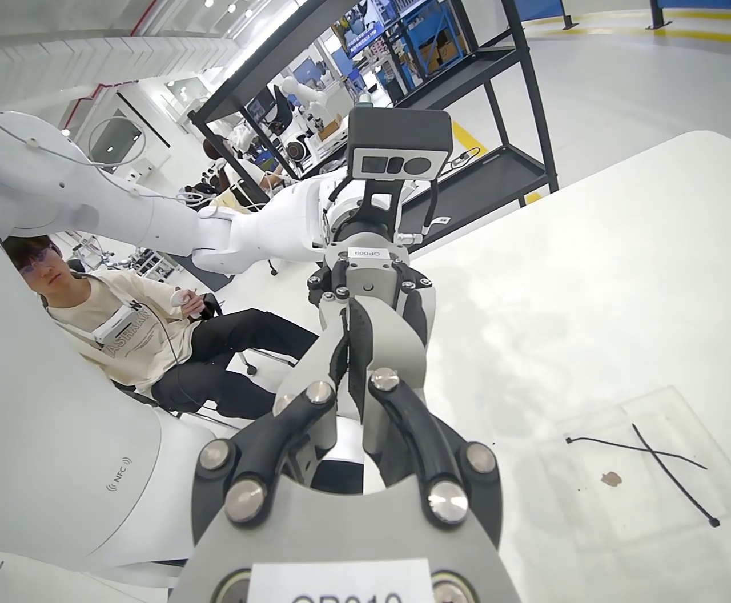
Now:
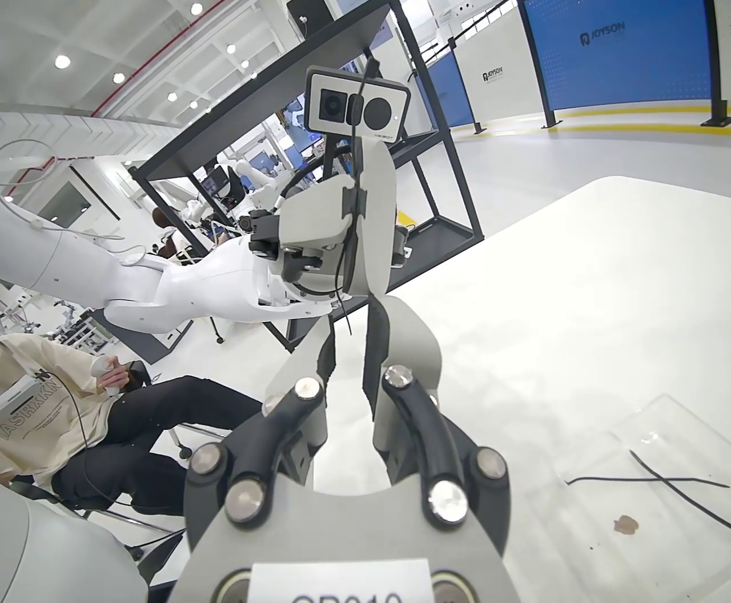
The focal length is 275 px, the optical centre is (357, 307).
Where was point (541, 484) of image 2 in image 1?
[549, 436]
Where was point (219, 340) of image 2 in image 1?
[273, 272]
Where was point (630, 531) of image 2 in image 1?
[614, 484]
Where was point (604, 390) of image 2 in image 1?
[626, 371]
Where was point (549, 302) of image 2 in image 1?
[599, 278]
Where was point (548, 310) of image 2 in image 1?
[595, 287]
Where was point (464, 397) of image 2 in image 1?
[497, 358]
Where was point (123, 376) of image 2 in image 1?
[198, 304]
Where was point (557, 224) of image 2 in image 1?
[631, 187]
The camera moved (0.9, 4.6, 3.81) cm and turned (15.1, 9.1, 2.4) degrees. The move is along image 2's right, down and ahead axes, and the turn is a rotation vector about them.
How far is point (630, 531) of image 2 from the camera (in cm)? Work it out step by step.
In image 1: (614, 484)
Lens distortion: too large to triangulate
Estimated depth ~ 15.5 cm
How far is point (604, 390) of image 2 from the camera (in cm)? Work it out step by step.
In image 1: (626, 371)
Lens distortion: too large to triangulate
Estimated depth ~ 22.0 cm
